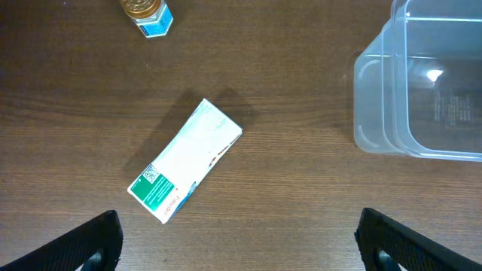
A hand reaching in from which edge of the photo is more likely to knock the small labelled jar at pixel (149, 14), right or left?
Left.
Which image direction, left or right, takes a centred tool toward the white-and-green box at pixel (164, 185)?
Left.
